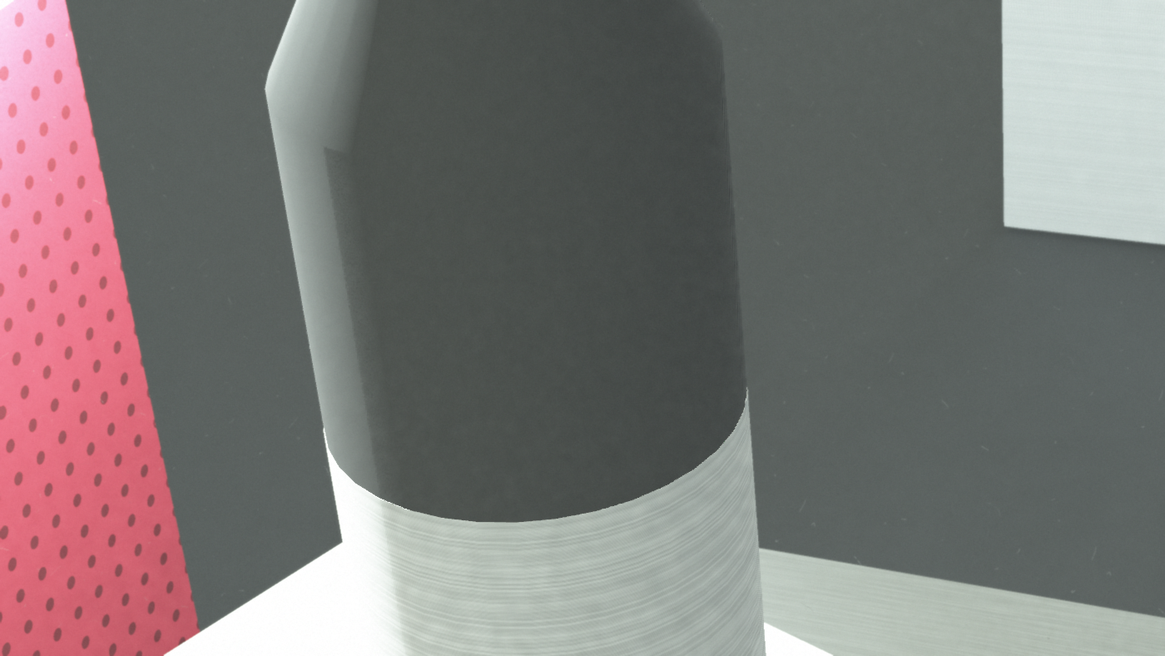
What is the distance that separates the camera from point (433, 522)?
1.583 feet

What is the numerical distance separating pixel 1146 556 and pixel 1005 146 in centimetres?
79.1

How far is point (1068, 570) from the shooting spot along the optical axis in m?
2.736

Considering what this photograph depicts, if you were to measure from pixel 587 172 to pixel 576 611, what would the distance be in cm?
9.5

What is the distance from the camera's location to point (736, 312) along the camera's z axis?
0.493 meters

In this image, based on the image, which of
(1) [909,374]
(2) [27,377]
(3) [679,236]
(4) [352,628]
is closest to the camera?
(3) [679,236]

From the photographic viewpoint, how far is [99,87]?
4.129m

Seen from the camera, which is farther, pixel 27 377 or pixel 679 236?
pixel 27 377

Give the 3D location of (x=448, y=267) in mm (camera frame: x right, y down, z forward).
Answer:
(-24, -11, 450)

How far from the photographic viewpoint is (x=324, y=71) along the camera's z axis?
45.1cm

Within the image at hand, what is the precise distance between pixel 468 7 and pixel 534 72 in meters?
0.016

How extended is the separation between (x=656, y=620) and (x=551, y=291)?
81mm

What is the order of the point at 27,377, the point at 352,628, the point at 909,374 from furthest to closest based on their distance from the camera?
the point at 909,374 > the point at 27,377 > the point at 352,628

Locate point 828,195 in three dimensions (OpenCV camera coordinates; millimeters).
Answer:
(352, -190, 3555)

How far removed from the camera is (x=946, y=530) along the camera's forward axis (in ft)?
9.257

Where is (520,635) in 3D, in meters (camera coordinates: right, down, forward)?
(-0.012, 0.061, 0.491)

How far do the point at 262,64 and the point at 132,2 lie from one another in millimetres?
423

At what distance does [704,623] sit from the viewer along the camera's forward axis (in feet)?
1.658

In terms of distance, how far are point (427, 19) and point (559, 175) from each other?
36 mm

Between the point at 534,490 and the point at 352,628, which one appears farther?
the point at 352,628

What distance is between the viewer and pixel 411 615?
1.640ft

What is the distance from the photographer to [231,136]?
391.4 cm

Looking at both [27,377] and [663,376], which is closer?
[663,376]
